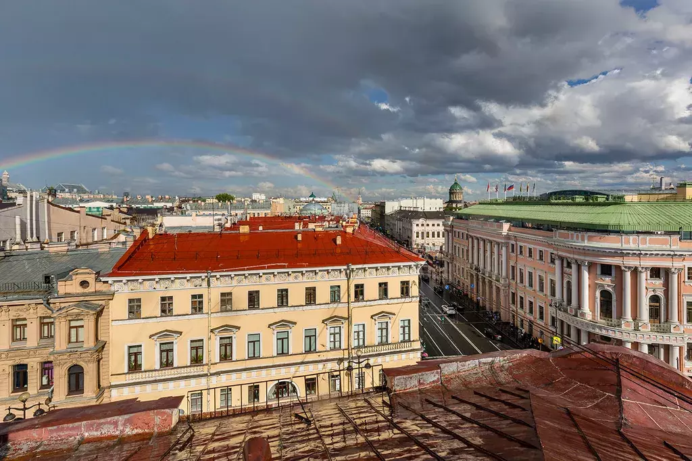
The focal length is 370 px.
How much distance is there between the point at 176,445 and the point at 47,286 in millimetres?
19277

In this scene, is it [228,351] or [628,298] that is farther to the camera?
[628,298]

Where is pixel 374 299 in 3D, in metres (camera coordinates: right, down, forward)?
(2.23, 5.32, 28.50)

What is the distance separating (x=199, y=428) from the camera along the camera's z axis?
40.3 ft

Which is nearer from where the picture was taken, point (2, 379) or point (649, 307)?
point (2, 379)

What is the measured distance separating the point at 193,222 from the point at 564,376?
156 feet

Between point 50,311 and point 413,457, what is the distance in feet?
81.9

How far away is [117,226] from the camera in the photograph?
57.6 meters

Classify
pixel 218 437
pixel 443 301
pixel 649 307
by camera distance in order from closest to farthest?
1. pixel 218 437
2. pixel 649 307
3. pixel 443 301

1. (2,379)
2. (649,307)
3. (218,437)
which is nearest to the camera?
(218,437)

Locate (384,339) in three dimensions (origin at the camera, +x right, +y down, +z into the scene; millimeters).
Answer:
(3022, 8488, 28578)

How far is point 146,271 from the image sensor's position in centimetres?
2478

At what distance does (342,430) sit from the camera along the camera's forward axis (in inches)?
420

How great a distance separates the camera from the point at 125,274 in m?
24.2

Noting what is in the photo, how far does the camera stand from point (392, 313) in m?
28.7

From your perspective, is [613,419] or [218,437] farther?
[218,437]

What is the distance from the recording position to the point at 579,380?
37.7ft

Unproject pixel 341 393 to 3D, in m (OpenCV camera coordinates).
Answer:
(-0.32, 11.86, 26.70)

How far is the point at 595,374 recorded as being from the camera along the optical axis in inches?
459

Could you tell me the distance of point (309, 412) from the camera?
12492 millimetres

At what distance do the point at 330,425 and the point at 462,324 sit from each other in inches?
1692

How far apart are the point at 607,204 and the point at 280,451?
44076 millimetres

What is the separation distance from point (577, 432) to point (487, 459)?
196 cm
